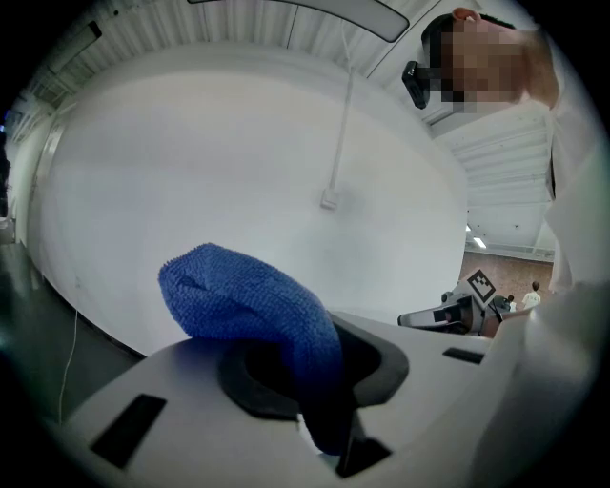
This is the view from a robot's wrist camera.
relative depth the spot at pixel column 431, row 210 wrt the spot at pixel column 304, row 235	26 cm
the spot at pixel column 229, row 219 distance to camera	61 cm
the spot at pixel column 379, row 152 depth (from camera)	80 cm
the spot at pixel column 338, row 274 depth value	77 cm
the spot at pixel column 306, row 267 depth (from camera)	72 cm
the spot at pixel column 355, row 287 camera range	81 cm
